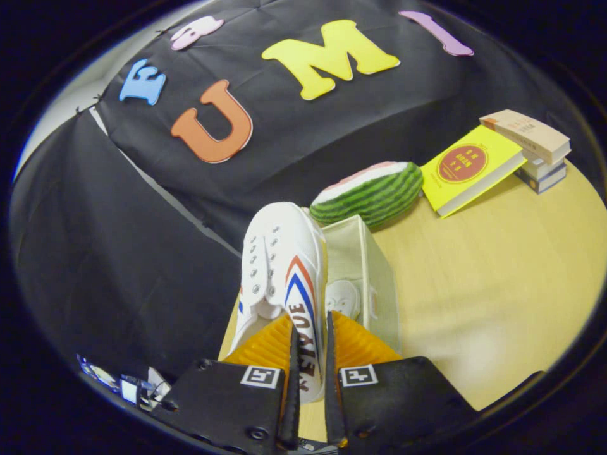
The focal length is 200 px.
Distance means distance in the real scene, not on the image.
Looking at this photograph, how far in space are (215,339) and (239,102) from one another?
1116 mm

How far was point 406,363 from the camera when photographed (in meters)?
0.058

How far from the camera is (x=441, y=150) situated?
1.831 ft

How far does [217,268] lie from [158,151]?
2.285 feet

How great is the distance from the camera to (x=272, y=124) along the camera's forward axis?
591 mm

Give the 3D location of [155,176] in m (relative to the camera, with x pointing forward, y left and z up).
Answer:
(0.761, 0.722, 0.284)

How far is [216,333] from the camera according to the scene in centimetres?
76.3

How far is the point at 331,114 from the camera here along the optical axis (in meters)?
0.545

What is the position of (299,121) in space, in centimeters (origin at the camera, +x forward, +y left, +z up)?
(57.6, 1.6, 39.4)

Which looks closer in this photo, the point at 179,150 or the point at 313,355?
the point at 313,355

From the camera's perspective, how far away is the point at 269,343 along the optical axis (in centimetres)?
9.4

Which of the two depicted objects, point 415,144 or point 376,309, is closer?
point 376,309

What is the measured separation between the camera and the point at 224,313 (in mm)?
836

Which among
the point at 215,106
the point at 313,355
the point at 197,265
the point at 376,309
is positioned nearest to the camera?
the point at 313,355

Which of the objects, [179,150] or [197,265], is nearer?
[179,150]

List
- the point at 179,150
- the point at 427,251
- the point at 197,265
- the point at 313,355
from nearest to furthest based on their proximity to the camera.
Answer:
the point at 313,355 → the point at 427,251 → the point at 179,150 → the point at 197,265

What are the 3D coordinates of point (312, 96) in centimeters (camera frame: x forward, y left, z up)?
(50.9, -2.4, 47.2)

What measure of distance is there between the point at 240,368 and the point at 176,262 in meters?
0.869

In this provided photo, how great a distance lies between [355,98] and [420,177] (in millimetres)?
354

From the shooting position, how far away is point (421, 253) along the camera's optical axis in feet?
1.202

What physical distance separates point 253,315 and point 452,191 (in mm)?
447

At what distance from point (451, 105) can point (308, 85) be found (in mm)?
502

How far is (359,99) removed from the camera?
496 mm
